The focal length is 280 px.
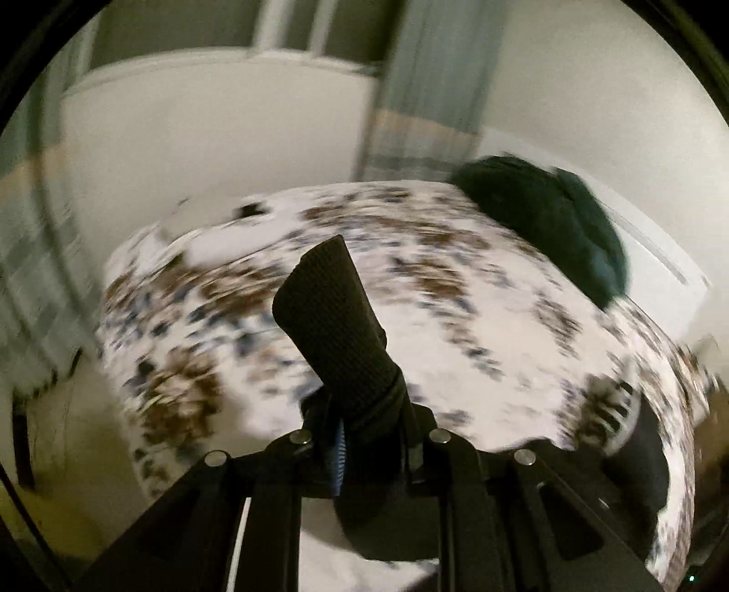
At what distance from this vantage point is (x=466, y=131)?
4.691ft

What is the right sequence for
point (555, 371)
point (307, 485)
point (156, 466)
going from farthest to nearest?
point (555, 371)
point (156, 466)
point (307, 485)

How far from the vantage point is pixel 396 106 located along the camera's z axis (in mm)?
1040

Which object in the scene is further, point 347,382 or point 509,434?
point 509,434

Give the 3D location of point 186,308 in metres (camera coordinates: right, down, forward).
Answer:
(-0.314, 0.000, 0.417)

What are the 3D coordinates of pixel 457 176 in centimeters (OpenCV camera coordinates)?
(53.2, -76.9, 143.8)

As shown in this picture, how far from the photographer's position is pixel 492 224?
40.51 inches

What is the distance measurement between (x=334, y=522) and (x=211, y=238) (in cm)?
51.6

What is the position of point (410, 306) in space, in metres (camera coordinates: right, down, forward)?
(0.084, -0.003, 0.533)

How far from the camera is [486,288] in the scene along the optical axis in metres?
0.650

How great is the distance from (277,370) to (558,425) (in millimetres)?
482

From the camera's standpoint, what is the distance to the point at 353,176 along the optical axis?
129.8 centimetres

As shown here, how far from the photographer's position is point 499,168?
110.5 centimetres

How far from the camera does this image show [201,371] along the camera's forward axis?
347 mm

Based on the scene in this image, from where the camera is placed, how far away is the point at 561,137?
3.660ft

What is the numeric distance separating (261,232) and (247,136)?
2.047 feet

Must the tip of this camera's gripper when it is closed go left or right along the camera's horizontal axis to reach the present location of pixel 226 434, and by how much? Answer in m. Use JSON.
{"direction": "left", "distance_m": 0.176}

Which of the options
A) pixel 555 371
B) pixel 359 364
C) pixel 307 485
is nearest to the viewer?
pixel 307 485

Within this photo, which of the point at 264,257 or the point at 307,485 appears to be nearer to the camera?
the point at 307,485

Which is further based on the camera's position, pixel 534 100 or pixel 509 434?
pixel 534 100

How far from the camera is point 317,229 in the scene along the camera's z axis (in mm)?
678

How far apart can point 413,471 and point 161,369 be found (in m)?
0.423

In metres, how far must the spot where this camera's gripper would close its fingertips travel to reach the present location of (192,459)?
0.292

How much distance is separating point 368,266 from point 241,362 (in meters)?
0.340

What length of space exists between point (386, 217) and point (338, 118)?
0.636 m

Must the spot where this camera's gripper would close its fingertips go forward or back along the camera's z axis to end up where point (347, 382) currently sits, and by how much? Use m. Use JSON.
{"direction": "back", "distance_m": 0.037}

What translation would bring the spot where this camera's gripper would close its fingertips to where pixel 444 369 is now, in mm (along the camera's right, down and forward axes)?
(127, 64, 305)
